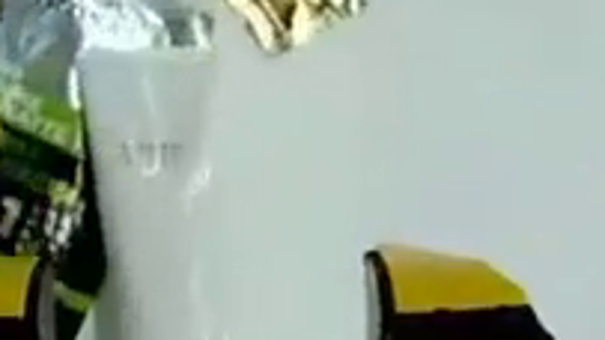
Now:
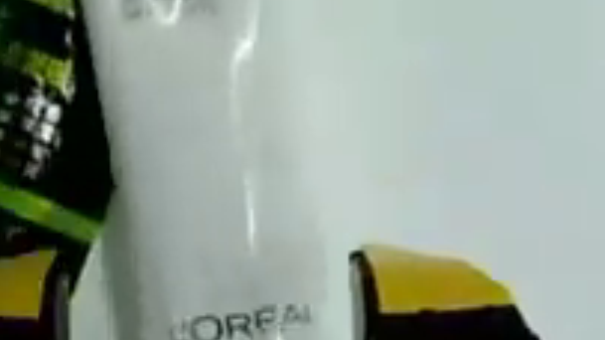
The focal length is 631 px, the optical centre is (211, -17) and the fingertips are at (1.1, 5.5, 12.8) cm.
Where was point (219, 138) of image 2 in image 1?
[180, 248]
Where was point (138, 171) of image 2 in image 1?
[125, 264]
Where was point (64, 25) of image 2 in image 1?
[75, 164]
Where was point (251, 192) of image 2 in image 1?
[198, 276]
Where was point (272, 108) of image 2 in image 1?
[218, 239]
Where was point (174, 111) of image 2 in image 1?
[150, 228]
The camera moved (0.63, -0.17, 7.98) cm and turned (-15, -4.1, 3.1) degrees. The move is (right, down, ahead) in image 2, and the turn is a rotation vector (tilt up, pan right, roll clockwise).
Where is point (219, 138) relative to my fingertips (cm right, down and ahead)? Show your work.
Same point in image 1: (180, 248)
Lens distortion: too large to triangulate
Depth by eye: about 15.1 cm
Right of the camera = (x - centre x) * depth / focal length = (219 - 211) * 15.1 / 631 = 0.2 cm
Down from the camera = (y - centre y) * depth / focal length = (138 - (-17)) * 15.1 / 631 = 3.7 cm
From the fingertips = (right, down, depth) - fingertips = (0.2, 3.7, 15.1) - (1.1, 5.5, 12.8) = (-0.9, -1.8, 2.3) cm
Between the fingers? no
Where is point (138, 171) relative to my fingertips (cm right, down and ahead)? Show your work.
Same point in image 1: (125, 264)
Lens distortion: too large to triangulate
Depth by eye: about 14.2 cm
Right of the camera: about -1.7 cm
Down from the camera: about 4.4 cm
From the fingertips = (right, down, depth) - fingertips = (-1.7, 4.4, 14.2) - (1.1, 5.5, 12.8) = (-2.8, -1.1, 1.4) cm
Between the fingers? maybe
